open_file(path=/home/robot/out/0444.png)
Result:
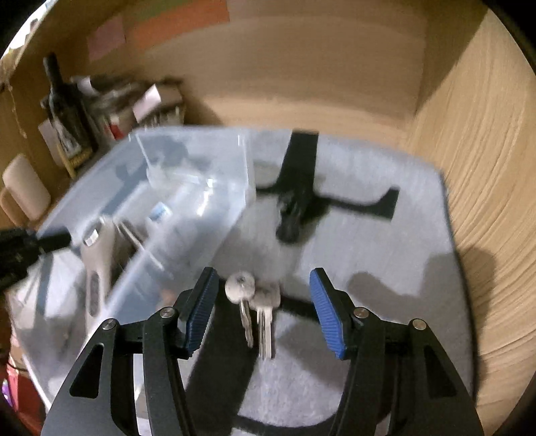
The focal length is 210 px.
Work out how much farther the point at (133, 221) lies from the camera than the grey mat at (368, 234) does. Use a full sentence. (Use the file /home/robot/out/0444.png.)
The point at (133, 221) is more remote from the camera than the grey mat at (368, 234) by 0.030m.
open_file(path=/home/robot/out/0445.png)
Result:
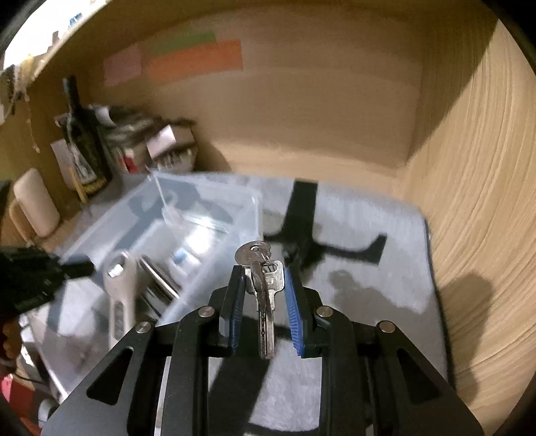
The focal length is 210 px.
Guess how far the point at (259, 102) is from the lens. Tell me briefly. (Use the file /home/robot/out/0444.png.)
The point at (259, 102) sits 0.324m from the camera.
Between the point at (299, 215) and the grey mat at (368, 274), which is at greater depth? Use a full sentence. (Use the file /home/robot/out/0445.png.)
Of the pair the point at (299, 215) and the grey mat at (368, 274), the one farther out is the point at (299, 215).
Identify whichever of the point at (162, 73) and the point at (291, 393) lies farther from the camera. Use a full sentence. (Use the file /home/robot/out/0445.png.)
Ranking the point at (162, 73) and the point at (291, 393) by depth, the farther comes out as the point at (162, 73).
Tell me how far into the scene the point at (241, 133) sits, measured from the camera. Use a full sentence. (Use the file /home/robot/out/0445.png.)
Relative to the camera, the point at (241, 133) sits at a depth of 0.377m.
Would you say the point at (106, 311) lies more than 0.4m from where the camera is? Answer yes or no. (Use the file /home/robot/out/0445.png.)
no
